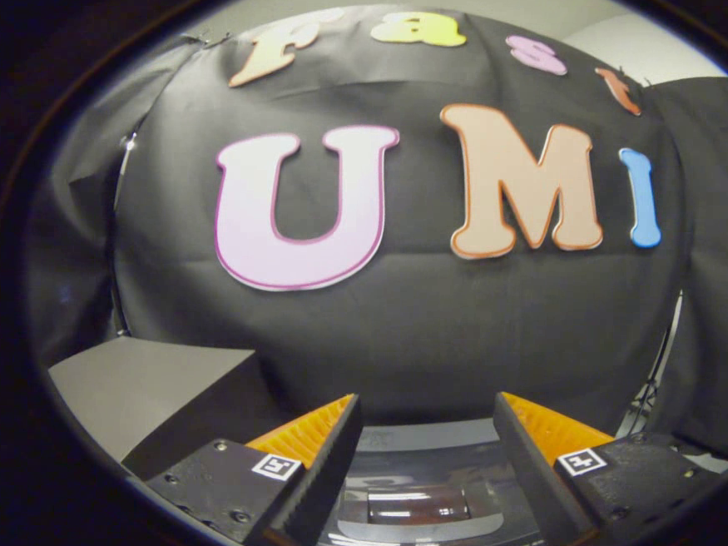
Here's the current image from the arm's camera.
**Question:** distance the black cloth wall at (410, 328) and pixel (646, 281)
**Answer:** 540 millimetres

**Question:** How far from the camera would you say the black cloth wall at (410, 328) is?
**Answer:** 362 millimetres

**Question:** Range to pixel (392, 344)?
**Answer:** 365 millimetres

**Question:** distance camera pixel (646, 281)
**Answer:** 349 millimetres

